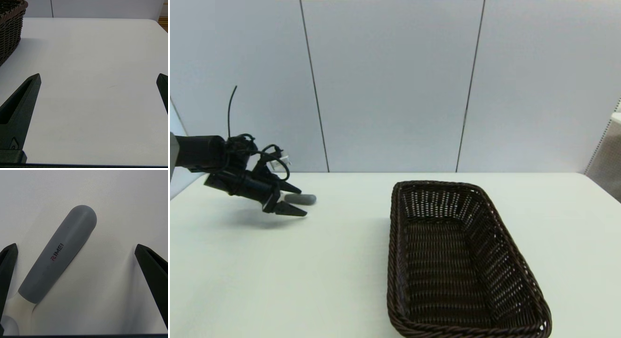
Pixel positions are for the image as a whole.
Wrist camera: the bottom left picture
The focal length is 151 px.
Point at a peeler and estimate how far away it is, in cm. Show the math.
Position in the image: (57, 256)
Opposite edges: (16, 321), (86, 205)
Size in pixels = √((86 - 16)² + (321 - 205)²) = 135 px
Physical size ≈ 10.9 cm
Distance = focal length · physical size / size in pixels = 151 · 10.9 / 135 = 12.2 cm
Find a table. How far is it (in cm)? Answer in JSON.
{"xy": [125, 205], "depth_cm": 14.7}
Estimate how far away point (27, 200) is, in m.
0.14
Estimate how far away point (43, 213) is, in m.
0.14
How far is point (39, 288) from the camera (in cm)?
11.5
